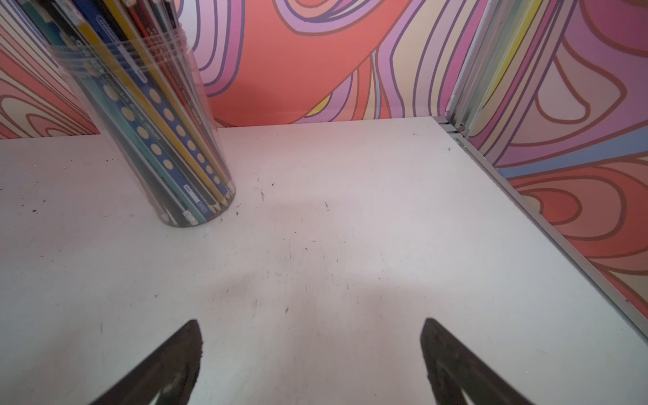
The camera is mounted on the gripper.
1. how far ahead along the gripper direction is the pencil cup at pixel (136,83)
0.104m
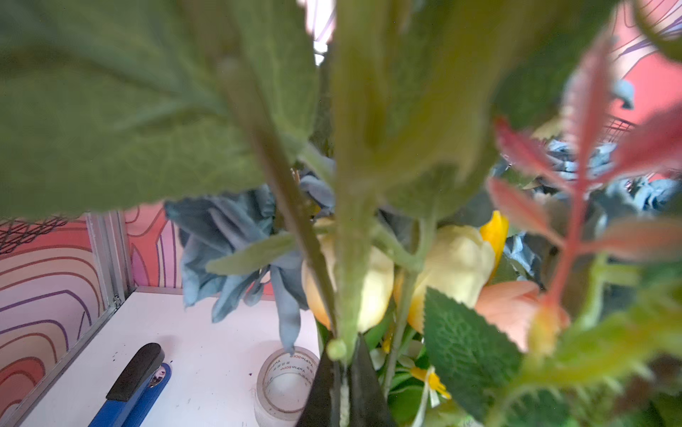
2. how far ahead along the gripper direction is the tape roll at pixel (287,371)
0.171m
